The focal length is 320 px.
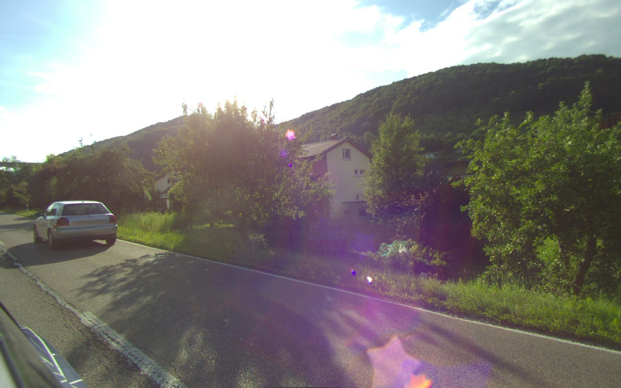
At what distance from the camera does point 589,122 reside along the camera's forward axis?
721 centimetres

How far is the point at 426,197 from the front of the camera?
52.8 ft

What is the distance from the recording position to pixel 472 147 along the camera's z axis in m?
7.37

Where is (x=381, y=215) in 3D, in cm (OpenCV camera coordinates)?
(446, 128, 1909)

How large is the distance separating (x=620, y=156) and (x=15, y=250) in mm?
14662

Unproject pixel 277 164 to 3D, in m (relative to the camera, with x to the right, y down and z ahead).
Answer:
(-1.14, -1.15, 13.22)

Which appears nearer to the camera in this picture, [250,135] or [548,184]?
[548,184]

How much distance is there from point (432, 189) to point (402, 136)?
5.43 meters

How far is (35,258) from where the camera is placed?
826cm

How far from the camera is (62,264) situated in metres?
7.39

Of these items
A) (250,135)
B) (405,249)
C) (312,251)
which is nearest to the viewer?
(250,135)

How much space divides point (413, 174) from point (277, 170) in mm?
9788

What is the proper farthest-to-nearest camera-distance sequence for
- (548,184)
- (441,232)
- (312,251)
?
(312,251) → (441,232) → (548,184)

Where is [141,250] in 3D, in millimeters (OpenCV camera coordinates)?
(-4725, 1606, 9258)

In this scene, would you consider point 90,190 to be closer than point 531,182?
No

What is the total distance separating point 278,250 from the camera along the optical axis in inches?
665

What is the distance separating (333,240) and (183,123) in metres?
8.63

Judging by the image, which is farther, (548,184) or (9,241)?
(9,241)

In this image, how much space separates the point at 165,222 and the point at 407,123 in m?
16.6

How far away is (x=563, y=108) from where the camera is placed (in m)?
7.89

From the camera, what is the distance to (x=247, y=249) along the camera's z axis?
14.7 m

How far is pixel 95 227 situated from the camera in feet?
27.7

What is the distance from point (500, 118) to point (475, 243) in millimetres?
8452
